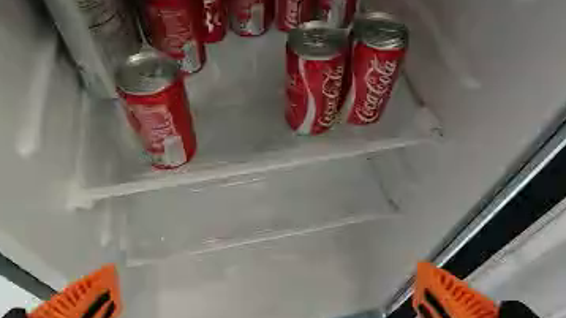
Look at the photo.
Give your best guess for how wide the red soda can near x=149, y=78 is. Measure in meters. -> Just about 0.055 meters.
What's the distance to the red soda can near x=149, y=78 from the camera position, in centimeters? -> The red soda can near x=149, y=78 sits about 31.7 centimeters away.
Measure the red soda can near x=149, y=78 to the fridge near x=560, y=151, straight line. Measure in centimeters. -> I get 33.2 centimeters.
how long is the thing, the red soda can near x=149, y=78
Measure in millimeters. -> Roughly 110 millimeters at its longest.
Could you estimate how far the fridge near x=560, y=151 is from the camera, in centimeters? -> I'd say 28.7 centimeters.
